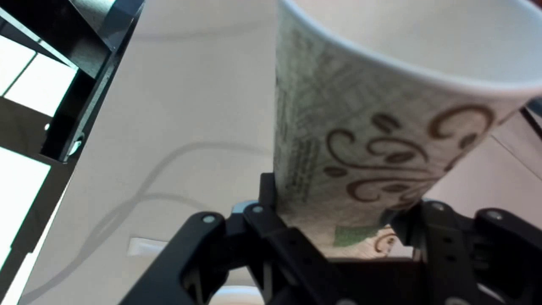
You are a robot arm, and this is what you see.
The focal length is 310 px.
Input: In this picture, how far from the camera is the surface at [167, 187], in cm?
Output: ~27.6 cm.
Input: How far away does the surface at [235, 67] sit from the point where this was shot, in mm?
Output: ~290 mm.
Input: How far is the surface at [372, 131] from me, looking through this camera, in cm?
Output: ~8.0 cm.
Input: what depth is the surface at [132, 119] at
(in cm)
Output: ~27.0 cm.
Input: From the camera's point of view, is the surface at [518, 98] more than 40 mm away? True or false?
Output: True.
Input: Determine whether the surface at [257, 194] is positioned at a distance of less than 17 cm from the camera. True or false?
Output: False.
